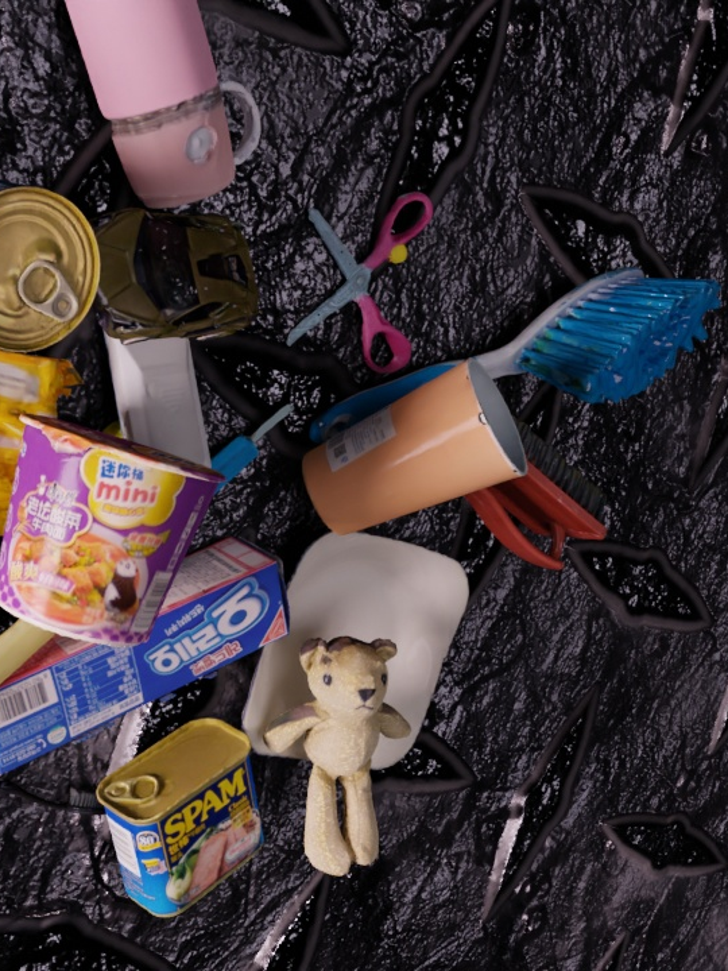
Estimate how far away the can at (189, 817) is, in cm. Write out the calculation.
Edges: (117, 862), (252, 774)
Real size ~ 10.3 cm
Size in pixels = sqrt((252 - 117)**2 + (862 - 774)**2) = 161 px
Focal length ~ 1240 px
Depth = focal length * real size / size in pixels = 1240 * 10.3 / 161 = 79.3 cm
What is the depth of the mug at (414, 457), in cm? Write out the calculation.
Edges: (304, 481), (511, 412)
Real size ~ 13.5 cm
Size in pixels = sqrt((511 - 304)**2 + (481 - 412)**2) = 218 px
Depth = focal length * real size / size in pixels = 1240 * 13.5 / 218 = 76.8 cm
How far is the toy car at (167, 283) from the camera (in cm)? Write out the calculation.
Edges: (100, 274), (255, 275)
Real size ~ 8.4 cm
Size in pixels = sqrt((255 - 100)**2 + (275 - 274)**2) = 155 px
Depth = focal length * real size / size in pixels = 1240 * 8.4 / 155 = 67.2 cm
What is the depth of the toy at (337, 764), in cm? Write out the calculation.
Edges: (385, 639), (321, 873)
Real size ~ 15.8 cm
Size in pixels = sqrt((385 - 321)**2 + (873 - 639)**2) = 243 px
Depth = focal length * real size / size in pixels = 1240 * 15.8 / 243 = 80.6 cm
